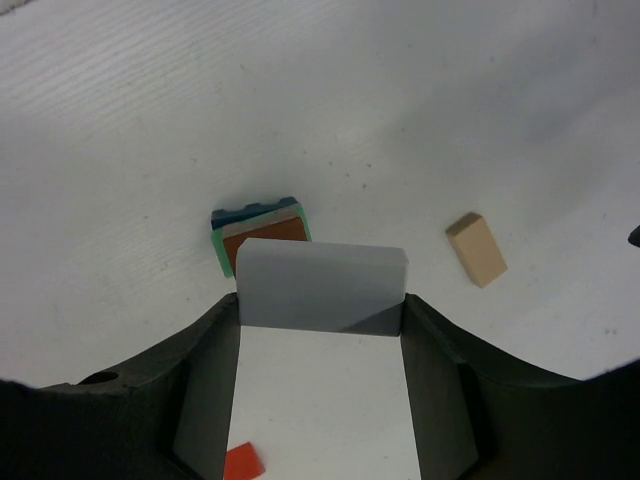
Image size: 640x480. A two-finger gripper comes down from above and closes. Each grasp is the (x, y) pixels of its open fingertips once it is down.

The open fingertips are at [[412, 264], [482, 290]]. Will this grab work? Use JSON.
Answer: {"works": false, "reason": "slips"}

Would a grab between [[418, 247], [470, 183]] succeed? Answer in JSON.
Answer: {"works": false, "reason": "misses"}

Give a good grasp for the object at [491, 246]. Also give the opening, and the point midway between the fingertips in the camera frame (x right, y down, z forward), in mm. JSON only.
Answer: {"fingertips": [[451, 268], [498, 231]], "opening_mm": 53, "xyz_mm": [127, 3, 341]}

